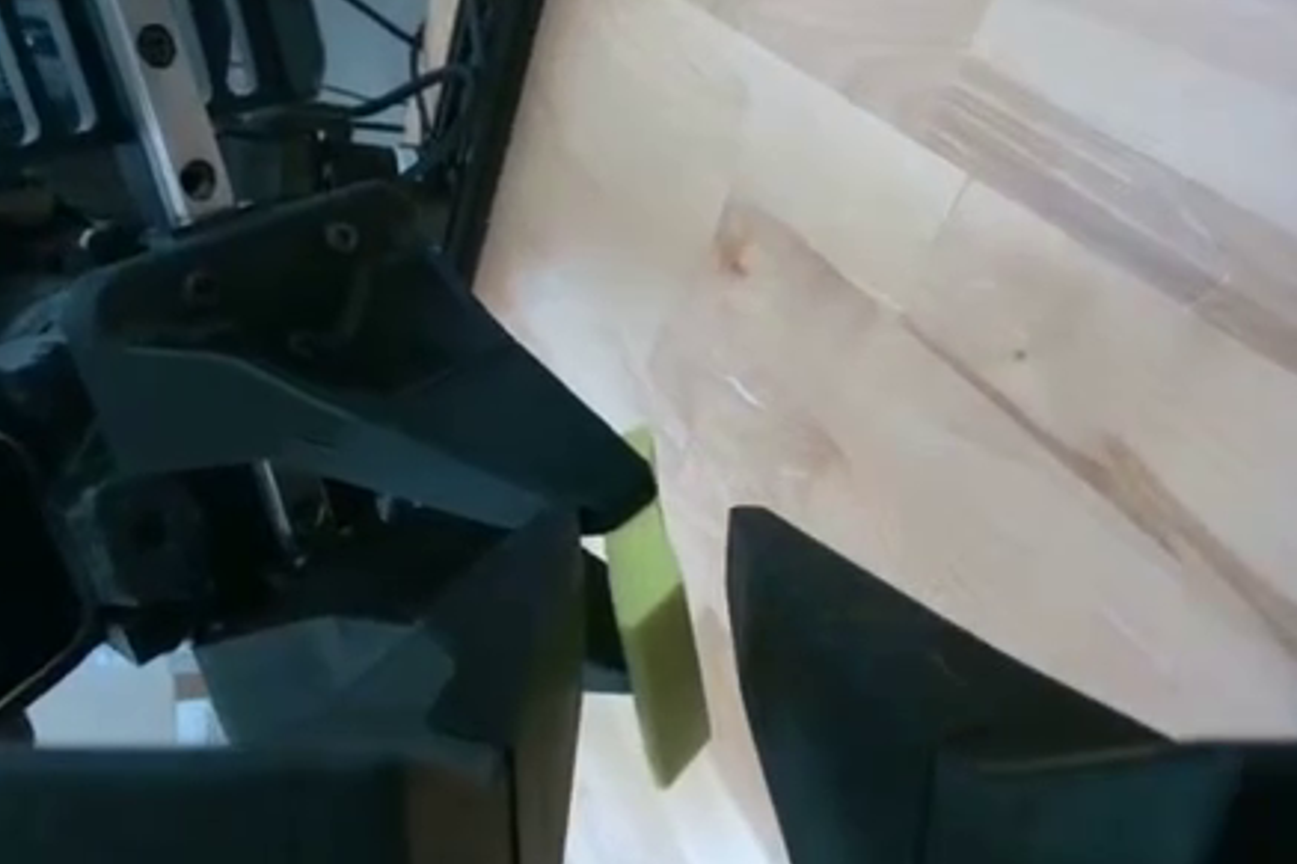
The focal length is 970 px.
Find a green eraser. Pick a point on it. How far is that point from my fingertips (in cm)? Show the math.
Where the fingertips would meet: pixel (661, 555), depth ~ 11.0 cm
Green eraser: pixel (645, 574), depth ~ 10.7 cm
Ahead = object depth - fingertip depth = 10.7 - 11.0 = -0.3 cm
Right of the fingertips ~ -0.2 cm
Down from the fingertips ~ 0.2 cm
Straight-line distance = sqrt(ahead**2 + right**2 + down**2) = sqrt((-0.3)**2 + (-0.2)**2 + 0.2**2) = 0.4 cm
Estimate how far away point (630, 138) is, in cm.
42.8
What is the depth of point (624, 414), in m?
0.431
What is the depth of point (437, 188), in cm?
57.8
